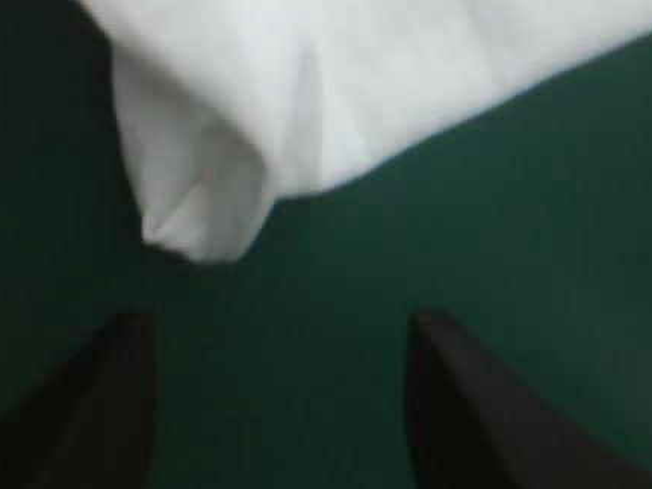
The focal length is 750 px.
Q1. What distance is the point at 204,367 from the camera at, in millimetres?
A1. The depth is 169 mm.

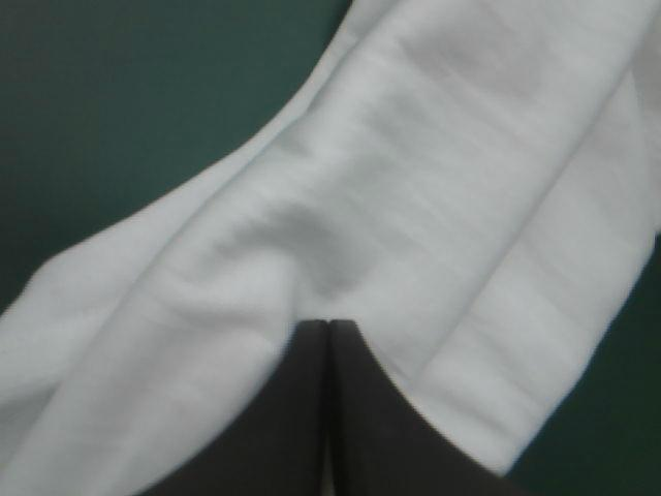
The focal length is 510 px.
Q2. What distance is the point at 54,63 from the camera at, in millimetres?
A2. The depth is 119 mm.

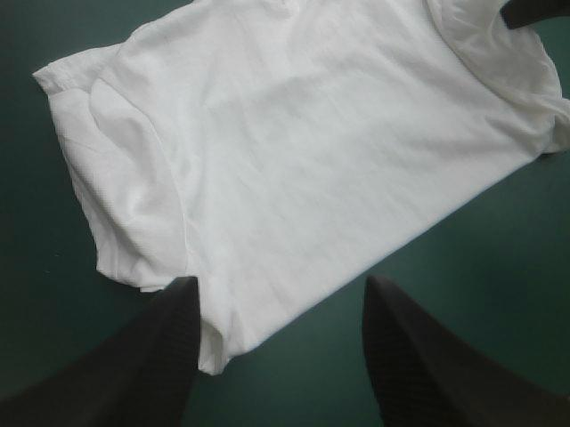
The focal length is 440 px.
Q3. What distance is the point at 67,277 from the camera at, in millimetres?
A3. The depth is 336 mm.

